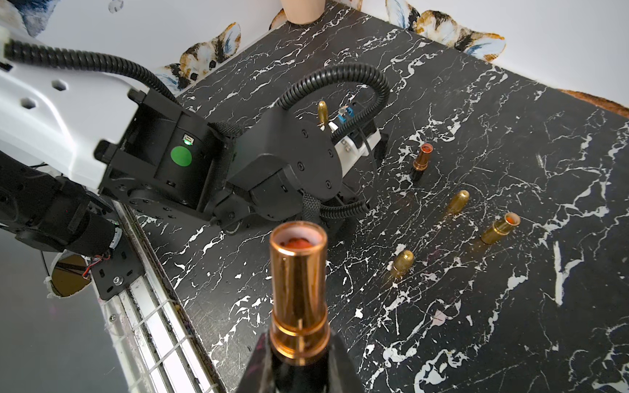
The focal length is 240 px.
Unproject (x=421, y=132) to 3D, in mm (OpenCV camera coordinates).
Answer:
(192, -107, 455)

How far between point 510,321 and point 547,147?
0.902 feet

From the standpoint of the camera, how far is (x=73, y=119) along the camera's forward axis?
5.30 inches

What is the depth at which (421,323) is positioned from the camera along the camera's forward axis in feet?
1.028

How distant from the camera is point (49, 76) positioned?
13.1 centimetres

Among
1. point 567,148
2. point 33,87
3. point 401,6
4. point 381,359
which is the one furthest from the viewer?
point 401,6

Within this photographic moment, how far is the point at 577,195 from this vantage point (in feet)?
1.215

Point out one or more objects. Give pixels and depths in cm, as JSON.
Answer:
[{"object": "lipstick", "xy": [299, 287], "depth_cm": 6.3}]

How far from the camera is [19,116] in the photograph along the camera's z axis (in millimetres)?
121

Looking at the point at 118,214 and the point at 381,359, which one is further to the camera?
the point at 118,214

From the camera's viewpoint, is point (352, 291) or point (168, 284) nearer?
point (352, 291)

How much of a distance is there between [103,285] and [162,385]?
0.599 ft

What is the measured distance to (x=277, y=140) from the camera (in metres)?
0.158

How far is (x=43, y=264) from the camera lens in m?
0.404

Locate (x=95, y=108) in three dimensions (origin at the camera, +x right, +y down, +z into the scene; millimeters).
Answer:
(-133, -50, 144)

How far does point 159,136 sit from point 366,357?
0.315 m

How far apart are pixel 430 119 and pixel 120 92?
18.35 inches

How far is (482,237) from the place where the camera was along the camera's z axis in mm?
351
